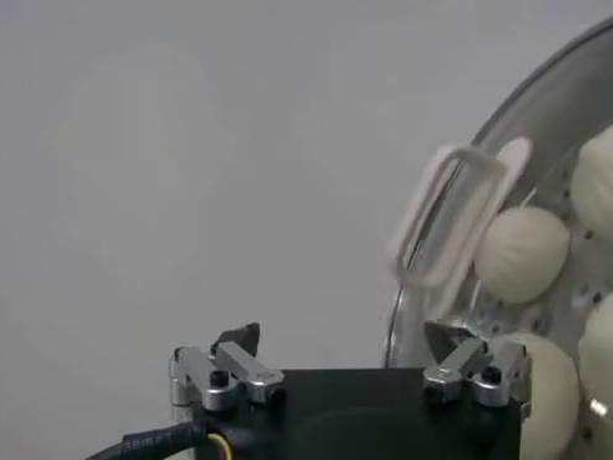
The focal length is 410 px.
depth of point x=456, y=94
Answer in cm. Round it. I'd say 53 centimetres.
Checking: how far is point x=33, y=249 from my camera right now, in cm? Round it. Close to 56 centimetres.
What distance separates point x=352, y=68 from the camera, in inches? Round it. Around 21 inches.
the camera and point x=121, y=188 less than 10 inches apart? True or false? false
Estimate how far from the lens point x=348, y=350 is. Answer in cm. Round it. Close to 59 centimetres.
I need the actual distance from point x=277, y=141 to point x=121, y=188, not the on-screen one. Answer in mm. Around 216 millimetres.
